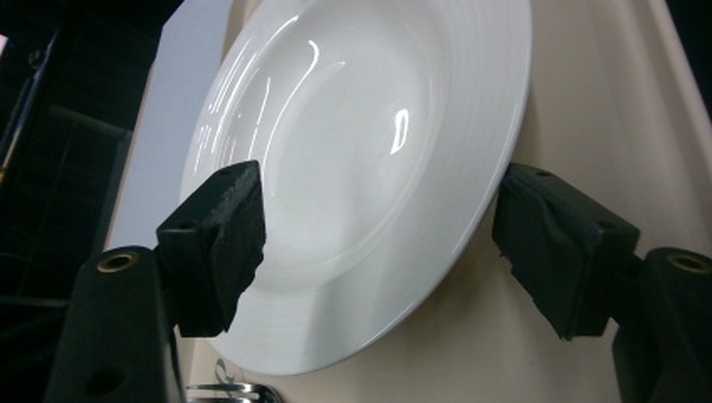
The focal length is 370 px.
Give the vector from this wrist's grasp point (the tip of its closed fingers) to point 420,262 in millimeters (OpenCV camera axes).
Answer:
(15, 23, 2)

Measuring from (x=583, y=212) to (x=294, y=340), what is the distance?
0.104 metres

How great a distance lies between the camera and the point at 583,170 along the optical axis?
0.113 metres

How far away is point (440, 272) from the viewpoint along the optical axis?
0.333 feet

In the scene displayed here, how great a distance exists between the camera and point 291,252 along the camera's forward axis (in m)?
0.194

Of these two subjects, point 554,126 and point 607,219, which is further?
point 554,126

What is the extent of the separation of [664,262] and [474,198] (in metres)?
0.039

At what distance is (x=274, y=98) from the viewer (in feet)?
0.758

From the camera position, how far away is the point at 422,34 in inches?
5.99

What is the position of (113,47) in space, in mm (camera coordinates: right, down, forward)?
(-825, -523, 1228)

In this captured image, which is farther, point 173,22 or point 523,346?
point 173,22

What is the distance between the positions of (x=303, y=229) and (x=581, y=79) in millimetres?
139

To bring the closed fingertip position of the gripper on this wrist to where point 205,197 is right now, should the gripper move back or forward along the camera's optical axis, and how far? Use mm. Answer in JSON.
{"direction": "back", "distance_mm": 20}

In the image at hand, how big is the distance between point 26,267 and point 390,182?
172.9 cm

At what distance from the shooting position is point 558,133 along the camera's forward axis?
0.398 ft

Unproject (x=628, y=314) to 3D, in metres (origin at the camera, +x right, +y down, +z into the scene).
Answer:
(0.051, 0.021, 0.068)

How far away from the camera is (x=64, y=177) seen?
1490mm

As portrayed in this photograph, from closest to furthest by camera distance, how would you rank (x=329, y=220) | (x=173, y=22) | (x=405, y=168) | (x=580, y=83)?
(x=580, y=83) → (x=405, y=168) → (x=329, y=220) → (x=173, y=22)

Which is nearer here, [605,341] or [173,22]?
[605,341]

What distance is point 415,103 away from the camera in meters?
0.161

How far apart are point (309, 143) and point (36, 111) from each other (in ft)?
4.235

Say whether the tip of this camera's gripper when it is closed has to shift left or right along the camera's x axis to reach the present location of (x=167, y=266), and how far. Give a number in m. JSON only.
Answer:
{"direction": "left", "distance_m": 0.044}

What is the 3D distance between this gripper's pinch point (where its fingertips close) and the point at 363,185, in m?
0.067

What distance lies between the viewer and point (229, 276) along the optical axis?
8.5cm

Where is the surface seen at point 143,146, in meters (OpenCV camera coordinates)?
(-0.268, -0.069, 0.457)

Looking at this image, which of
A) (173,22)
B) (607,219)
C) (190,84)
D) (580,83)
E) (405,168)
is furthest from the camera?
(173,22)

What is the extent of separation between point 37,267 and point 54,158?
1.431 ft
